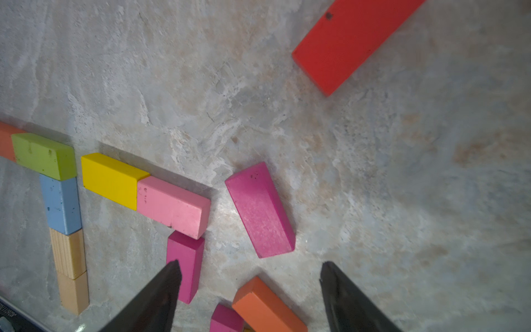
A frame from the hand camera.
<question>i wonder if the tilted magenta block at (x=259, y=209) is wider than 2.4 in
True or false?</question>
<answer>False</answer>
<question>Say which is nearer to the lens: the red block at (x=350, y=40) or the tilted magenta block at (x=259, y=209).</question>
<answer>red block</answer>
